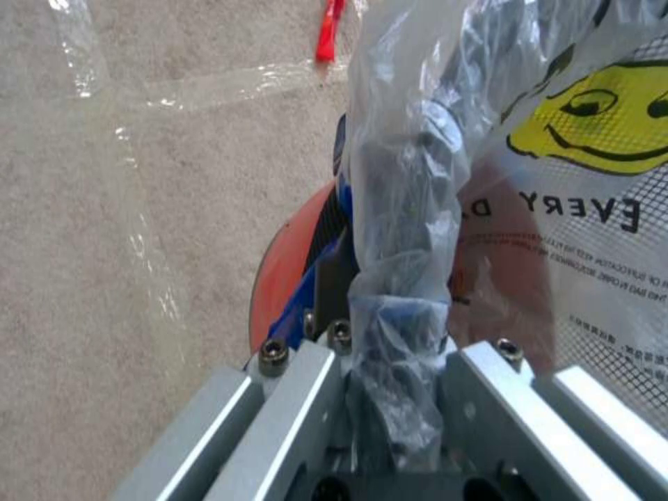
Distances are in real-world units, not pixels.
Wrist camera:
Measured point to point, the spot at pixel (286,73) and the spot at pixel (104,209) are 34.4 cm apart.
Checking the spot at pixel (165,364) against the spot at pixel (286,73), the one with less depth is the spot at pixel (165,364).
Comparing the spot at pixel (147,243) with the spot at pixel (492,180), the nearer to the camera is the spot at pixel (492,180).
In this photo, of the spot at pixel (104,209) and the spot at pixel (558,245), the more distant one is the spot at pixel (104,209).
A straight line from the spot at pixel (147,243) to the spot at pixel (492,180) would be 42.7 cm long.
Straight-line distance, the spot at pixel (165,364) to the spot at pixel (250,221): 19.4 cm.
